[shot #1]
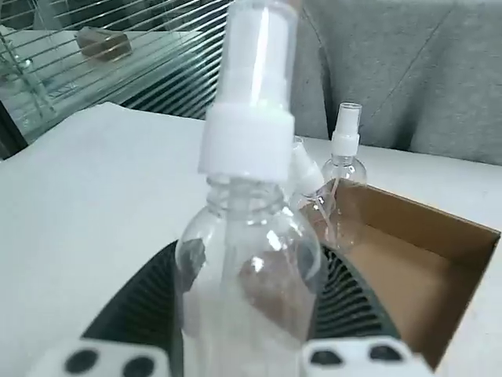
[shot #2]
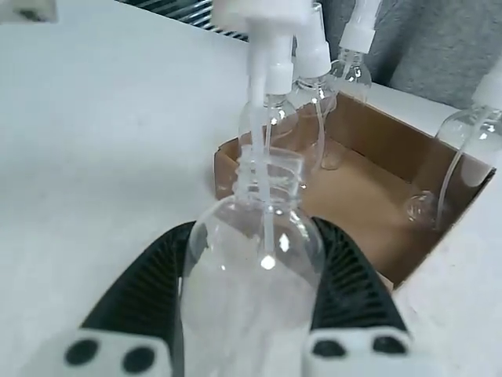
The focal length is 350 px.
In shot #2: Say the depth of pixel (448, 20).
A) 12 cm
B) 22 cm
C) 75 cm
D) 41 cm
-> D
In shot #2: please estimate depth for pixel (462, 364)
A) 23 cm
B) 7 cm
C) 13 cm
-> A
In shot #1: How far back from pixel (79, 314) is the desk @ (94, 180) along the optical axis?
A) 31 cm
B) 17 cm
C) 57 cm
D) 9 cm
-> B
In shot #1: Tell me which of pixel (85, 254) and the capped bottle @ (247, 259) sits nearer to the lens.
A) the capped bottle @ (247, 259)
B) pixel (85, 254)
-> A
